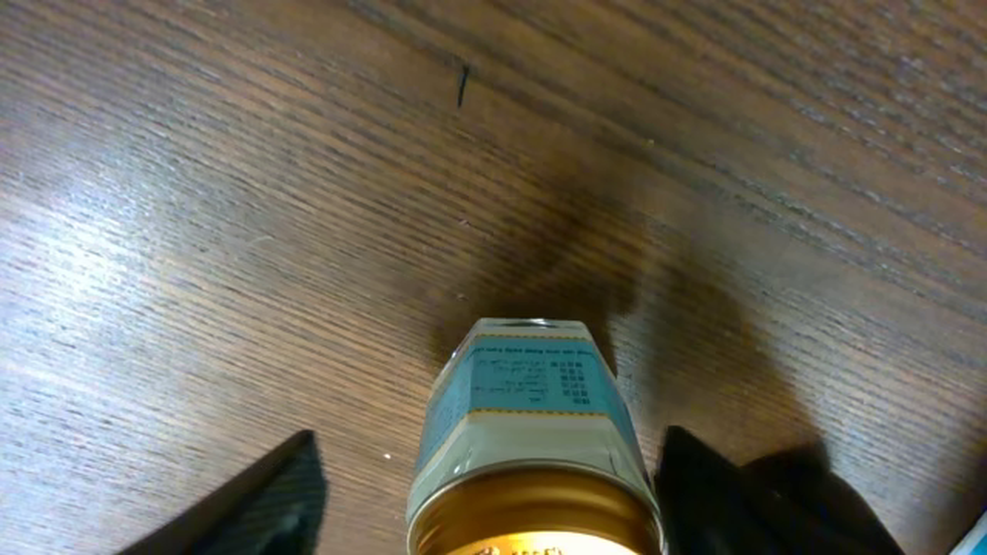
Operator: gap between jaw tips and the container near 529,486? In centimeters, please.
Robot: 2.8
